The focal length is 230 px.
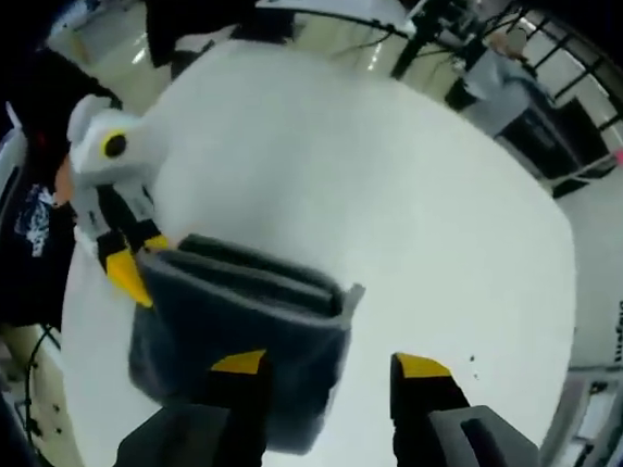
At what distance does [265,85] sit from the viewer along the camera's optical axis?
12.39 inches

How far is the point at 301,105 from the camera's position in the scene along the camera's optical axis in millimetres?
309

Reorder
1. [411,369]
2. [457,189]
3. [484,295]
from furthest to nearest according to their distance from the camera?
[457,189]
[484,295]
[411,369]

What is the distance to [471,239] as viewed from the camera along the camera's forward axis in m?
0.291

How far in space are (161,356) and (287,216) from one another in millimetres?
190

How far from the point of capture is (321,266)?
0.242 meters

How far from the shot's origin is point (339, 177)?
279 millimetres

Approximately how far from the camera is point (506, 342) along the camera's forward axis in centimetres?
25.1

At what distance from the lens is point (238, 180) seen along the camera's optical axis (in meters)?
0.257

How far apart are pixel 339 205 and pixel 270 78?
10.21 inches

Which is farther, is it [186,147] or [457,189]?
[457,189]

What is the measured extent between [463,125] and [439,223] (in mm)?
288

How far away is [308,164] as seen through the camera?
27.8 cm

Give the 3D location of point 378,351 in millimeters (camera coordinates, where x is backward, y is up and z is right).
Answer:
(-223, -130, 74)

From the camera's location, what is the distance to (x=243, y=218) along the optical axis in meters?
0.244

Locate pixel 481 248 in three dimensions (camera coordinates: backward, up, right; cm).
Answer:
(-29.1, -1.8, 26.5)

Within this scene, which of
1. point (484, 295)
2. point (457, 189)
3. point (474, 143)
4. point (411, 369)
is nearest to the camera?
point (411, 369)

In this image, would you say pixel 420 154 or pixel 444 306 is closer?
pixel 444 306

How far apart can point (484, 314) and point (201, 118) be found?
50.8 centimetres

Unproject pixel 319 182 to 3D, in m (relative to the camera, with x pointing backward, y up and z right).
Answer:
(-0.272, 0.061, 0.009)

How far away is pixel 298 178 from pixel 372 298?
16.2cm

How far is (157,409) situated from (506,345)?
52.0cm

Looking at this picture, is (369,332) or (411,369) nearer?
(411,369)
